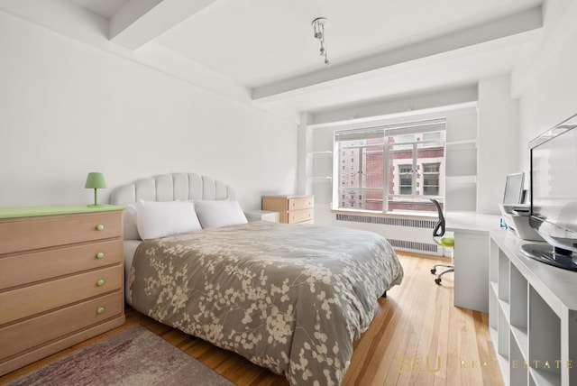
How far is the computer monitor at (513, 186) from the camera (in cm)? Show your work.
Opposite edges: (515, 173), (512, 204)
Real span ≈ 28.9 cm
Apparent span = √((515 - 512)² + (204 - 173)²) = 31 px
Focal length ≈ 260 px
Depth = focal length · real span / apparent span = 260 · 28.9 / 31 = 242.4 cm
